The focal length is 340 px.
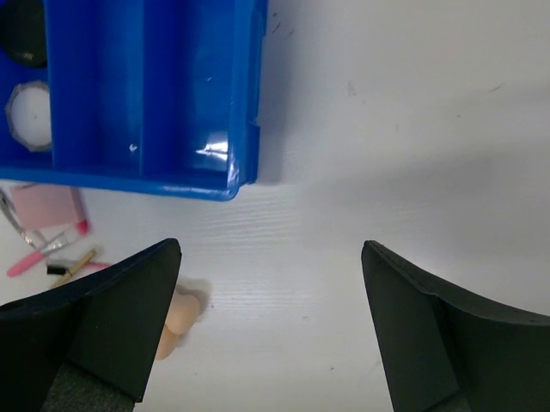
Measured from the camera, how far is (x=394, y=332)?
0.107m

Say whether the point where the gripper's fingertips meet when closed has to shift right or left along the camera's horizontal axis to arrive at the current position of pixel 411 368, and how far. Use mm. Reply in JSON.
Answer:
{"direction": "right", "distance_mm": 41}

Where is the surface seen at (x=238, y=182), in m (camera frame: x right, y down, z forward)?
(-0.032, -0.015, 0.247)

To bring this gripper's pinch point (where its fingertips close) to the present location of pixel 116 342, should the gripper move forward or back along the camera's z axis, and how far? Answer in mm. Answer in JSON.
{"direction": "back", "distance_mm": 55}

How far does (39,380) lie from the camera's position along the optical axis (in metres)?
0.066

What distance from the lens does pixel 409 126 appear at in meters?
0.298

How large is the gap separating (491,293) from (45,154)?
1.462 ft

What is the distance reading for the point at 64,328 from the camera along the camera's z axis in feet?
0.238

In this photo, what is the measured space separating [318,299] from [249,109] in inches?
7.83

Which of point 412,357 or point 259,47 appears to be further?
point 259,47

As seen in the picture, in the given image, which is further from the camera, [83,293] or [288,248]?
[288,248]

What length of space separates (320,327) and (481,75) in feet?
0.905

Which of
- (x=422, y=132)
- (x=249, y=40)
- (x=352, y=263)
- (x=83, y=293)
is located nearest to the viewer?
(x=83, y=293)

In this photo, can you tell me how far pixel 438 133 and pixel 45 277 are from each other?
1.462 feet

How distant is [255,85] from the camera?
25.7 centimetres

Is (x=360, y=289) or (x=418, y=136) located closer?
(x=418, y=136)

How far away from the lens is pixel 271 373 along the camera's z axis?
1.188ft

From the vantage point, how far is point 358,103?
0.301 m

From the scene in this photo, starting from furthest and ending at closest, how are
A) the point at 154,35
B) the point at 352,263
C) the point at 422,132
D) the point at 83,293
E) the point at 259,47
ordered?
the point at 352,263 > the point at 422,132 > the point at 154,35 > the point at 259,47 > the point at 83,293

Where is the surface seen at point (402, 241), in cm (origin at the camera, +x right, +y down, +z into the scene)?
(11.3, 3.6, 31.6)

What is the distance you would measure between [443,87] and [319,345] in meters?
0.273

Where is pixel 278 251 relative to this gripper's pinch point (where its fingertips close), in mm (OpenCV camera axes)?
(2, 28, 187)

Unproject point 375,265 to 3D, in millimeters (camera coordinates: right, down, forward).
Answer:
(35, 23, 127)

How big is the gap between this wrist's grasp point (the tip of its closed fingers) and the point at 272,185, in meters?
0.180

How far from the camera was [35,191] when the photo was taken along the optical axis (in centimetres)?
36.0

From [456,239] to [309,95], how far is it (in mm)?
188

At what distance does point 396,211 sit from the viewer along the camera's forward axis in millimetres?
312
